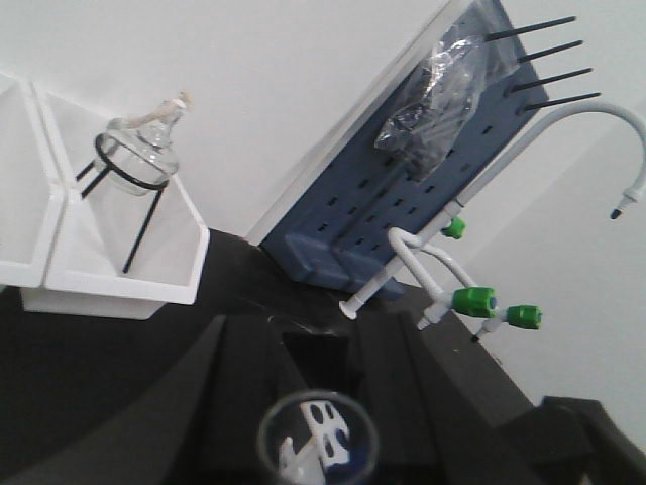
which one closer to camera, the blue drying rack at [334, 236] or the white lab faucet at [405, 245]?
the white lab faucet

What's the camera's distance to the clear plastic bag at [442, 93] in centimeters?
75.9 cm

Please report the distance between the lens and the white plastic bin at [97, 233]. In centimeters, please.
58.7 cm

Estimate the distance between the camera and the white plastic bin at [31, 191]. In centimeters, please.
41.9 cm

